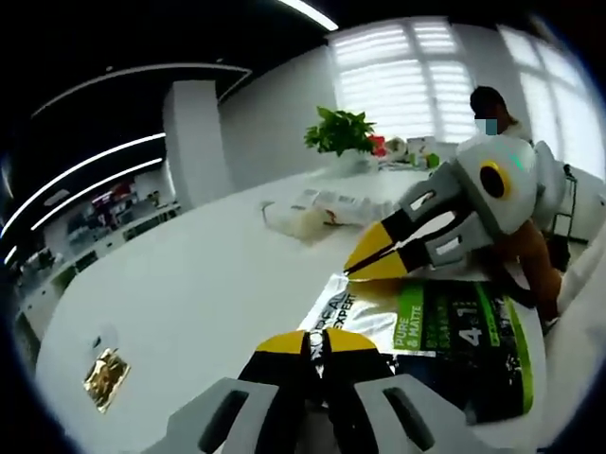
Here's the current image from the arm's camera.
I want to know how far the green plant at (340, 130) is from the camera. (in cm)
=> 85.8 cm
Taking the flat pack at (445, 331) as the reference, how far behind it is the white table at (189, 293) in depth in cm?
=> 9.7 cm
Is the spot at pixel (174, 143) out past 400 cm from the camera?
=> no
